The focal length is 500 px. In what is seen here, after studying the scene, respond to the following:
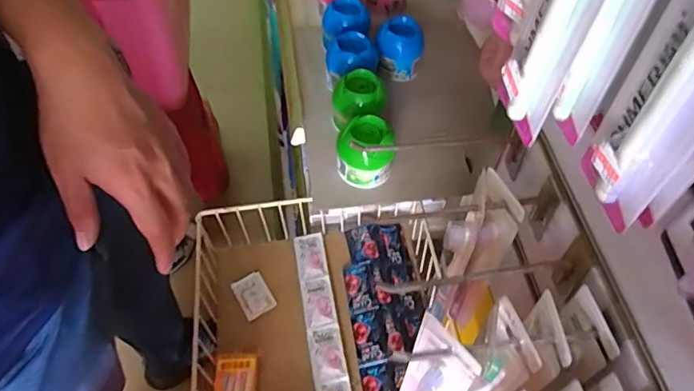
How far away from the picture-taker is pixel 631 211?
24.1 centimetres

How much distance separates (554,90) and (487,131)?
1.315ft

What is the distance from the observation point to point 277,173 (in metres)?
1.405

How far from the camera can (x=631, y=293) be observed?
28.3cm

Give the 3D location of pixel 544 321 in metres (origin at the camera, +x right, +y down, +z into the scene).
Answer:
(0.128, 0.081, 0.312)

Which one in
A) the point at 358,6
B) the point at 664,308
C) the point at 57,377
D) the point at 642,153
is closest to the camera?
the point at 642,153

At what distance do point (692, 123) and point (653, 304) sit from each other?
0.116 m

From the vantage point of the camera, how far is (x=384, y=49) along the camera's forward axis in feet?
2.141

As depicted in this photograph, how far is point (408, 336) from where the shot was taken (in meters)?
0.729

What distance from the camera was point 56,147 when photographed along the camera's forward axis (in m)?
0.349

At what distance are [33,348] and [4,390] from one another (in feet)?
0.121

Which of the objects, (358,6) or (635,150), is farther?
(358,6)

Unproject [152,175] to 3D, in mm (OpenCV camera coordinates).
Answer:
(-139, -15, 372)

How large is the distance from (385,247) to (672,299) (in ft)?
1.896

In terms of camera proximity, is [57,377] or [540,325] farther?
[57,377]

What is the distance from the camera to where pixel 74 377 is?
0.498 m

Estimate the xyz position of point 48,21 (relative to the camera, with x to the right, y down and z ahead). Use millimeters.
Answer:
(-197, -116, 346)

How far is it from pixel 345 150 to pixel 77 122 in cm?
27.5

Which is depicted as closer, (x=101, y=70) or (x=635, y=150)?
(x=635, y=150)

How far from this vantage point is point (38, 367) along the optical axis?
470 mm

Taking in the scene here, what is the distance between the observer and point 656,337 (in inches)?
10.48

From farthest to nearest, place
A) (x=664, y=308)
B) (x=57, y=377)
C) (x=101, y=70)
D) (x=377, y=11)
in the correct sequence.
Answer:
1. (x=377, y=11)
2. (x=57, y=377)
3. (x=101, y=70)
4. (x=664, y=308)

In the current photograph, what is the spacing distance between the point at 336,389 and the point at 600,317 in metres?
0.464
